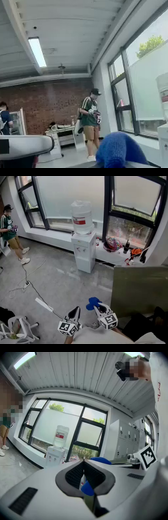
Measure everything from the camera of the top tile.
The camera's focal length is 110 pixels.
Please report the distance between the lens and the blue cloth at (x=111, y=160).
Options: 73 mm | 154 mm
73 mm
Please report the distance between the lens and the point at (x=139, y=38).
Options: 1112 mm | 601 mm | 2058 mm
2058 mm
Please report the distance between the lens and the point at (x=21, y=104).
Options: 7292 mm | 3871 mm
3871 mm
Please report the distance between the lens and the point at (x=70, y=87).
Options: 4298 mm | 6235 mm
4298 mm
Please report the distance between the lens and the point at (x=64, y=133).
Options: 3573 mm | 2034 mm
3573 mm
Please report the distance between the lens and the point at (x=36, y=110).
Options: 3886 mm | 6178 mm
3886 mm
